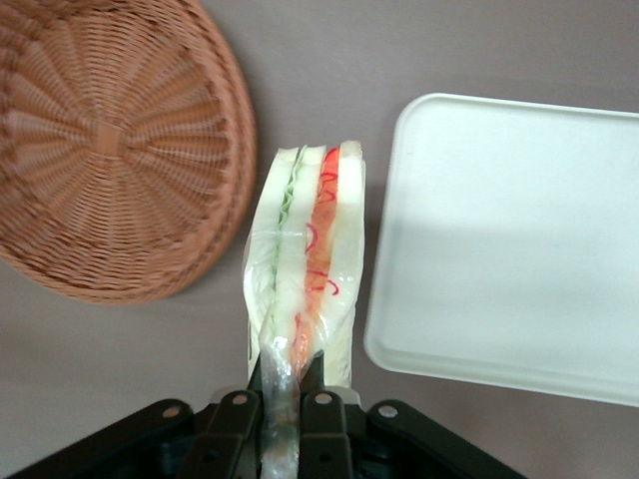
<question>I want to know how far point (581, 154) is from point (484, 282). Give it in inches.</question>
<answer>About 5.5 inches</answer>
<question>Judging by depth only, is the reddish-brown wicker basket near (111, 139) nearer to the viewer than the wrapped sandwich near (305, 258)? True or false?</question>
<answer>False</answer>
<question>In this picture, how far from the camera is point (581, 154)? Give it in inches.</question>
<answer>About 13.1 inches</answer>
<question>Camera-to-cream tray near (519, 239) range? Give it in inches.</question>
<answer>About 14.0 inches</answer>
